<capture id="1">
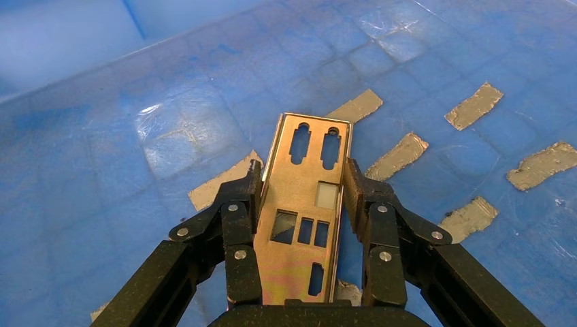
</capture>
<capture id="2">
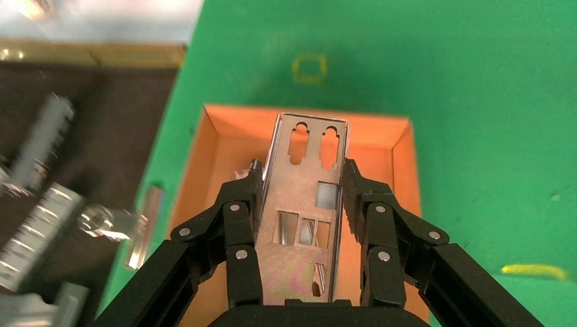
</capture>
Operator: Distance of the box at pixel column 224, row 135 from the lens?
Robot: 29.0 centimeters
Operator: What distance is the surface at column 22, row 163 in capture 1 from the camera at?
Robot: 23.7 centimeters
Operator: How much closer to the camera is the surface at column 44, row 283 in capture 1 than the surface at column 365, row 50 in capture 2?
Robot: 14.7 centimeters
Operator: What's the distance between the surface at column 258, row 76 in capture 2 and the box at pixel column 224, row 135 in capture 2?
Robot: 8.5 centimeters
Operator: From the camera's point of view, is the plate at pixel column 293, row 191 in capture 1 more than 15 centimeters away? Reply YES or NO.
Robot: YES
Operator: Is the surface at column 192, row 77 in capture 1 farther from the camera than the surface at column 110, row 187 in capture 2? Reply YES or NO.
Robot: NO
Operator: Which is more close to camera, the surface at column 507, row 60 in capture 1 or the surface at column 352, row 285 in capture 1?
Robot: The surface at column 352, row 285 in capture 1
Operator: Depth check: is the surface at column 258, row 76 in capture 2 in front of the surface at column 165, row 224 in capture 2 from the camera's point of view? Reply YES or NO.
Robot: NO
